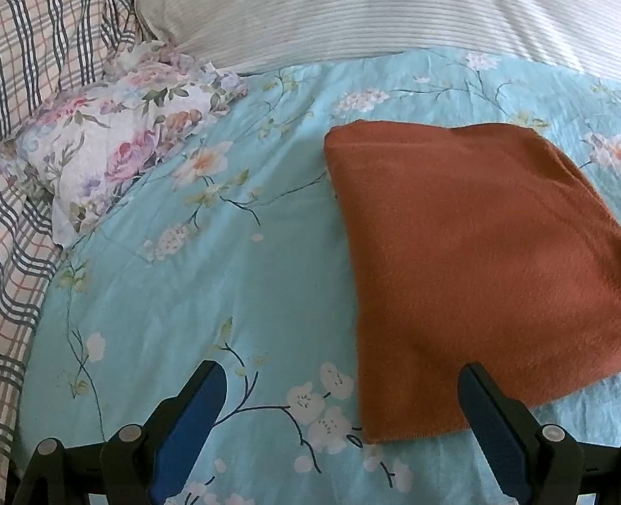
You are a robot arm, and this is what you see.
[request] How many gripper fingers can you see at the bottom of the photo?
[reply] There are two gripper fingers.
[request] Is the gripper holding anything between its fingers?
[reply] No, the gripper's fingers are open and empty.
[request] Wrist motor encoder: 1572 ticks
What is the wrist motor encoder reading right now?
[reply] 1572 ticks
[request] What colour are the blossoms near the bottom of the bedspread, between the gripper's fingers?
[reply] White
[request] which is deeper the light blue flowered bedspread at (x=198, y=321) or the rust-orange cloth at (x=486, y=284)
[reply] the light blue flowered bedspread
